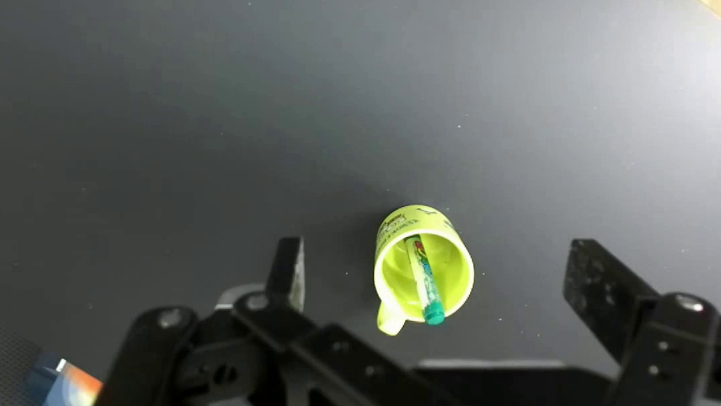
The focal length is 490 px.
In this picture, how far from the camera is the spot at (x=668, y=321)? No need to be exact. 11 centimetres
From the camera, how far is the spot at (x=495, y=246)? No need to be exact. 52 centimetres
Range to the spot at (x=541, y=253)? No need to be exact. 52 centimetres
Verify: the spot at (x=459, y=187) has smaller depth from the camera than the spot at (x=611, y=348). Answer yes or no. no
